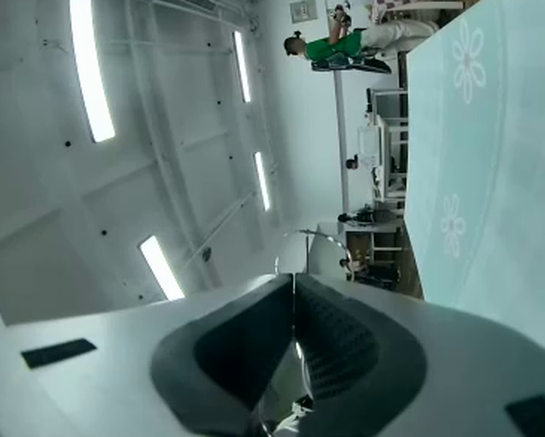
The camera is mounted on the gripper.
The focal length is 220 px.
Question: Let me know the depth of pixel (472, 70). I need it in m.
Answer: 0.247 metres from the camera.

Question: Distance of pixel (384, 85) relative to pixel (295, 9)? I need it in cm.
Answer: ~220.1 centimetres

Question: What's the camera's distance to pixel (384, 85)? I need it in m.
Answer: Its depth is about 3.152 metres.

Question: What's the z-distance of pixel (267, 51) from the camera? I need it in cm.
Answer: Roughly 351.3 centimetres.

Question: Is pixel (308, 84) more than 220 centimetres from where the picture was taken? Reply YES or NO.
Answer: YES

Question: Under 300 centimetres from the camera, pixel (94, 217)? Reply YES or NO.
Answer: YES

